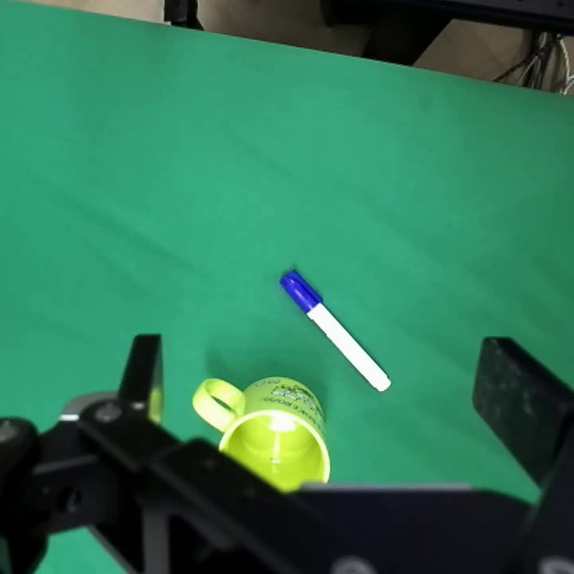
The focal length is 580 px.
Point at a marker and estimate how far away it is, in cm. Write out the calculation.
Location: (296, 288)
Edges: (285, 274), (387, 388)
Span in pixels = sqrt((387 - 285)**2 + (388 - 274)**2) = 153 px
True span ~ 13.3 cm
Distance from the camera = focal length * true span / span in pixels = 580 * 13.3 / 153 = 50.4 cm
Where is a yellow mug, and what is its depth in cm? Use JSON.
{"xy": [258, 445], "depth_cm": 53.5}
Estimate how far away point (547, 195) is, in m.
0.48
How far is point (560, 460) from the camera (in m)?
0.09
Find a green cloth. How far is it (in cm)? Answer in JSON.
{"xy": [38, 182], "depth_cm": 54.0}
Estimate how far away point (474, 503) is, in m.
0.09
